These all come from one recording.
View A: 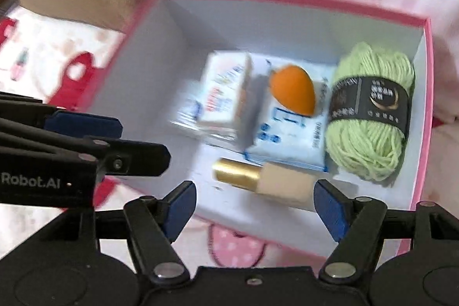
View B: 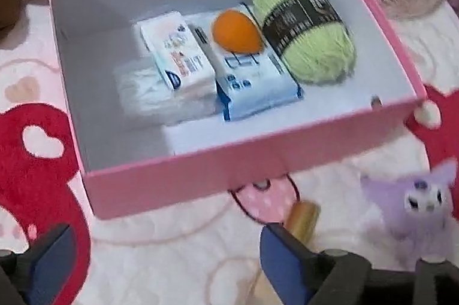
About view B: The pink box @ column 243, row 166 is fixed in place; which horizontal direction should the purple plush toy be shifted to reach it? left
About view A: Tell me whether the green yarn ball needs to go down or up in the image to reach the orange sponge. up
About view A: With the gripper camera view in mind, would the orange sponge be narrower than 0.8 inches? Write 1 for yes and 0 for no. 0
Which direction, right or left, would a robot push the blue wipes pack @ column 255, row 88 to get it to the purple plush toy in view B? right
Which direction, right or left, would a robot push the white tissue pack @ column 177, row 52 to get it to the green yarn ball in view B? right
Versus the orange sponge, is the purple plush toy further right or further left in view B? right
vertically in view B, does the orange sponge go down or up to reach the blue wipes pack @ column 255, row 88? down
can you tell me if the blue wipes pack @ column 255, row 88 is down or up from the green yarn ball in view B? down
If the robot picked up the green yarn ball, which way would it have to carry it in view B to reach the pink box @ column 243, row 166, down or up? down
